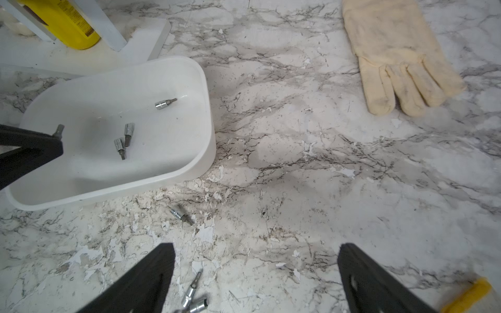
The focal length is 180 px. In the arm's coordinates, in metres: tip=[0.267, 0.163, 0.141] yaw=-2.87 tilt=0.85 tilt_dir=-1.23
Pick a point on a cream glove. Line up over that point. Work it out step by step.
Cream glove: pixel (404, 64)
Going straight down, the gripper lands at: (260, 242)
Gap right in the image ≈ 0.227 m
Gap up in the image ≈ 0.237 m
Image right, in the arm's axes = (cos(yaw), sin(yaw)) = (cos(-2.87), sin(-2.87)) = (-0.963, -0.268)
Image up, in the arm's axes = (-sin(yaw), cos(yaw)) = (0.268, -0.963)
Move = gap right × image right + gap up × image up = 0.227 × (-0.963, -0.268) + 0.237 × (0.268, -0.963) = (-0.155, -0.289) m
Goal = tip + move = (0.267, 0.163) + (-0.155, -0.289) = (0.112, -0.126) m
Length of the move = √((-0.155)² + (-0.289)²) = 0.328 m
Lined up to begin with (within 0.02 m)? 0.328 ≥ 0.02, so no
